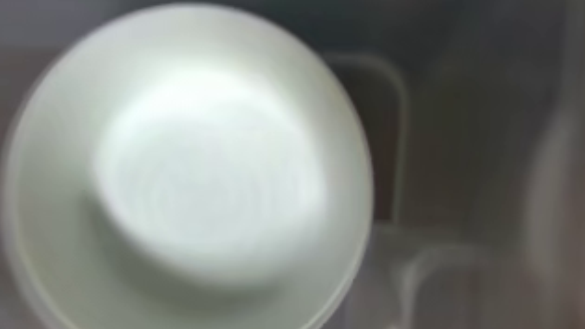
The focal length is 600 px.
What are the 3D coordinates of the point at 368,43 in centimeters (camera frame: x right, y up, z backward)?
(3.0, 4.9, -26.1)

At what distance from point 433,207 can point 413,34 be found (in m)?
0.071

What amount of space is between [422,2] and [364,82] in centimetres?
4.0

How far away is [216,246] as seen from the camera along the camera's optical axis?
0.688ft

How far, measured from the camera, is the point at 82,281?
189 mm

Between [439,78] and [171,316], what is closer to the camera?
[171,316]

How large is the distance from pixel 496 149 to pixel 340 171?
100mm

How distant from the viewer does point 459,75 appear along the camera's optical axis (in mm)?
260

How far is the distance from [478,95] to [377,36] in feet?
0.153

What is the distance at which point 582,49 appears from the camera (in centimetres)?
26.1

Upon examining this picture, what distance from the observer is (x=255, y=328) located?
0.628ft

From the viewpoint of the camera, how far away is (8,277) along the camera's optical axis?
246 mm

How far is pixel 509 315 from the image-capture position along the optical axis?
0.246 m

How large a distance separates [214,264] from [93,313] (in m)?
0.045

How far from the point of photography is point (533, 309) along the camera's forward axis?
0.809 ft

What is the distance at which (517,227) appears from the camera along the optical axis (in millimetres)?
251

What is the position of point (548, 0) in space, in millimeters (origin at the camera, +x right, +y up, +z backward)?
(99, 64, -263)

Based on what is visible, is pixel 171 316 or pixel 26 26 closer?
pixel 171 316

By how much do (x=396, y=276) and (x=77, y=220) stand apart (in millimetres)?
128

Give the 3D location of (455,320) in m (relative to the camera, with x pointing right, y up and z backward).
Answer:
(0.064, -0.062, -0.246)

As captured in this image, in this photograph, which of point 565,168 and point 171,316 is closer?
point 171,316
